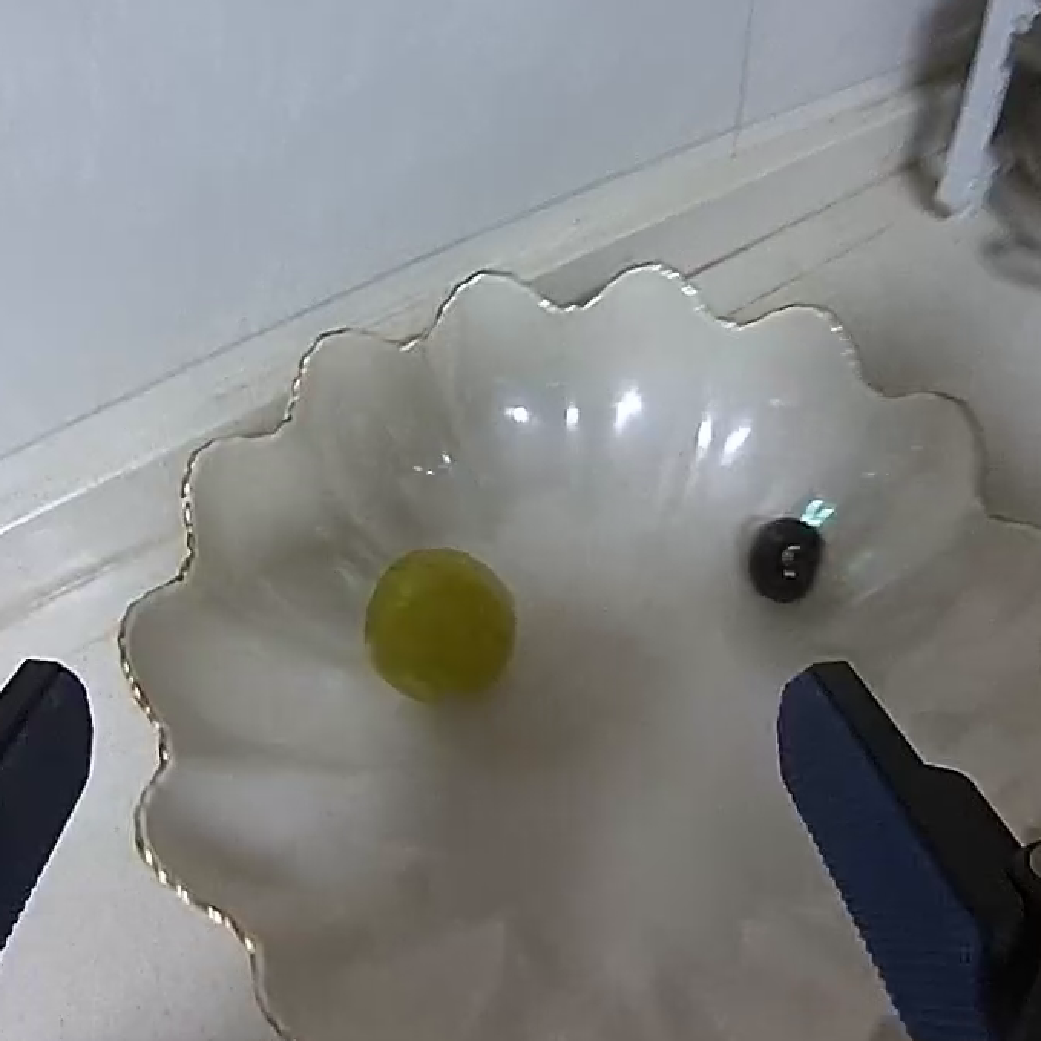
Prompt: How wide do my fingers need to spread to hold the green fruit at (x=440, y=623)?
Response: about 1.9 inches

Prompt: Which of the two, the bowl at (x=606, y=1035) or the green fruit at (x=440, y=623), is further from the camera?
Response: the green fruit

